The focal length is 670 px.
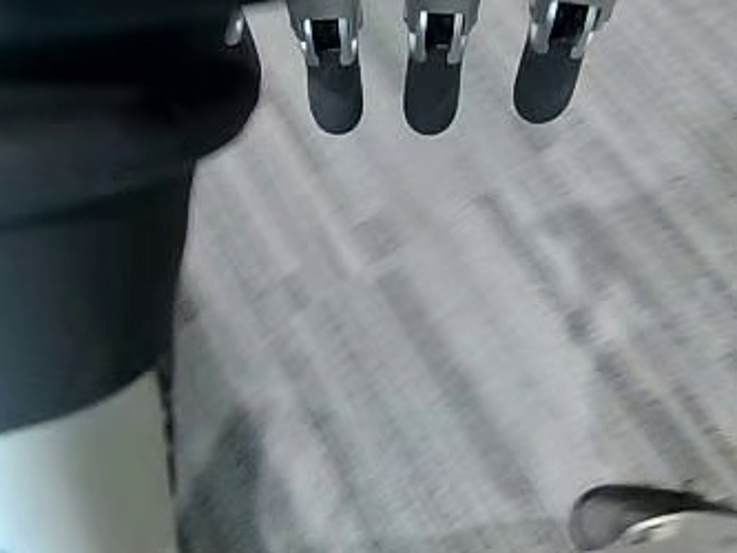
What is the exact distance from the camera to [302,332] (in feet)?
2.079

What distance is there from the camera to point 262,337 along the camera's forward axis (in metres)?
0.644

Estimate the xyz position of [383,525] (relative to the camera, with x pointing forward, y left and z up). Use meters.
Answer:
(0.575, -0.013, -0.211)

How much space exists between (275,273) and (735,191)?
41.6 cm

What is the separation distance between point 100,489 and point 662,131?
1.984ft

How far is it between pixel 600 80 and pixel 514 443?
1.106ft

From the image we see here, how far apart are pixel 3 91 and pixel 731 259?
0.594m

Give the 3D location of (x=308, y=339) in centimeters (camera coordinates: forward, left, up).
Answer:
(63.0, 5.6, -5.9)

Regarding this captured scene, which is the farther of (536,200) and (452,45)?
(536,200)

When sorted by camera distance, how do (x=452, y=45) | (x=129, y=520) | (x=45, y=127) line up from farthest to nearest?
(x=452, y=45)
(x=129, y=520)
(x=45, y=127)

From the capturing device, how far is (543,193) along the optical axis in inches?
23.70

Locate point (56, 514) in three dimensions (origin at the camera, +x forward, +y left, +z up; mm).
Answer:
(80, 37, -28)

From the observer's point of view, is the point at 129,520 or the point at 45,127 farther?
the point at 129,520

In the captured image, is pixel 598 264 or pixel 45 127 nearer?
pixel 45 127

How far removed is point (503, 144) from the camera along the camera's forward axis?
623mm

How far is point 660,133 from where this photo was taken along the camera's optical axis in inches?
23.18

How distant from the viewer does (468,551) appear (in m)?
0.549

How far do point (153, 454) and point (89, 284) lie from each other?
29mm

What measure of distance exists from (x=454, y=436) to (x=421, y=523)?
0.249ft

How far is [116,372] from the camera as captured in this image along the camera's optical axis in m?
0.078

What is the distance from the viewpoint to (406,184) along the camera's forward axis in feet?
2.099

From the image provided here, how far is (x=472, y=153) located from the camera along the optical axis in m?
0.628

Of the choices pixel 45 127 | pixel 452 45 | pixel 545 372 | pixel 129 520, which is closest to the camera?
pixel 45 127
